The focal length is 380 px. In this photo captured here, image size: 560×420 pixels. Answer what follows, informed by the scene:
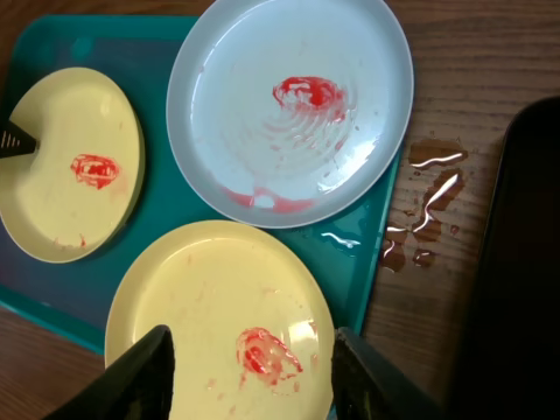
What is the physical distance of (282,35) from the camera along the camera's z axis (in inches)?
11.38

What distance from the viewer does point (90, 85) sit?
1.152 ft

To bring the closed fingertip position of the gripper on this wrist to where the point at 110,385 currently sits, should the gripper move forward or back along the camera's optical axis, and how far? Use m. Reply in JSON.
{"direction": "back", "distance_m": 0.033}

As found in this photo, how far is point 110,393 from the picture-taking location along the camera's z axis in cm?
5.9

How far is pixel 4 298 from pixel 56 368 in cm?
9.5

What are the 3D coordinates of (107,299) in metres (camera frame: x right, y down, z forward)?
(-0.158, 0.082, 0.336)

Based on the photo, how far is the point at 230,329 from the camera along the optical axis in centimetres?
28.6

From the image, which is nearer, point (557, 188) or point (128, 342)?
point (557, 188)

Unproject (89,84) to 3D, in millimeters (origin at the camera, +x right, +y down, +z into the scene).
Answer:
(-185, -122, 351)

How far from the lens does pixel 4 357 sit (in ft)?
1.222

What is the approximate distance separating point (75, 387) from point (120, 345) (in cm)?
9.0

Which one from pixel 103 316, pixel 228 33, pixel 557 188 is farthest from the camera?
pixel 103 316

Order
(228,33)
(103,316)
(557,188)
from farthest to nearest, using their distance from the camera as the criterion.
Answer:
1. (103,316)
2. (228,33)
3. (557,188)

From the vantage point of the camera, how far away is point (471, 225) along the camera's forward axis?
10.11 inches

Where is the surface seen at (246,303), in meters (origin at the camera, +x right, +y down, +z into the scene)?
(-0.026, 0.071, 0.286)

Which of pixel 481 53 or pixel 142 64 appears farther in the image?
pixel 142 64

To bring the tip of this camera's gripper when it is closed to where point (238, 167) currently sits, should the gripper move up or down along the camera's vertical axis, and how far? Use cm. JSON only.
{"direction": "up", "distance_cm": 6.8}

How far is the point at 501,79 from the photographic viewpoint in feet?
0.851

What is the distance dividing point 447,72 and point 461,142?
0.051 metres

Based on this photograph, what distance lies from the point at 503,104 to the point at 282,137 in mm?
148

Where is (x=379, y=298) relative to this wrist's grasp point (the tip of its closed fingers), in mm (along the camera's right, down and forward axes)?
(76, 27, 175)

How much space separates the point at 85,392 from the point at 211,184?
0.248m

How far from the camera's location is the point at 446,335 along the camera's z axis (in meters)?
0.255

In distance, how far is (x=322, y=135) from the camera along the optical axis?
0.279m

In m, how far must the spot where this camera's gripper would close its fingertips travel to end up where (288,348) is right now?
0.188

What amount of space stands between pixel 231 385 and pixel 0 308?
282mm

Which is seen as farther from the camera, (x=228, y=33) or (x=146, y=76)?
(x=146, y=76)
